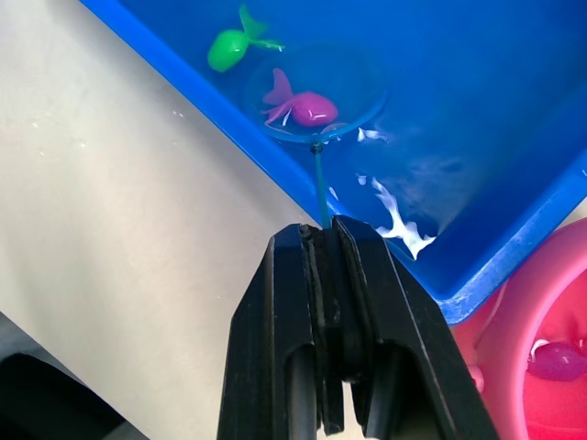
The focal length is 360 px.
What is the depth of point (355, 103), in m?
0.185
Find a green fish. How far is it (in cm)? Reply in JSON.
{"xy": [231, 43], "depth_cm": 18.2}
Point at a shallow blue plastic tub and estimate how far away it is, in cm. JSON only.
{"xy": [480, 156], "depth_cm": 17.4}
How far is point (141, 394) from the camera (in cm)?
21.5
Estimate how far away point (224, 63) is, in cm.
18.9
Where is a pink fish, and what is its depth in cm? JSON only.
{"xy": [310, 109], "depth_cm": 17.7}
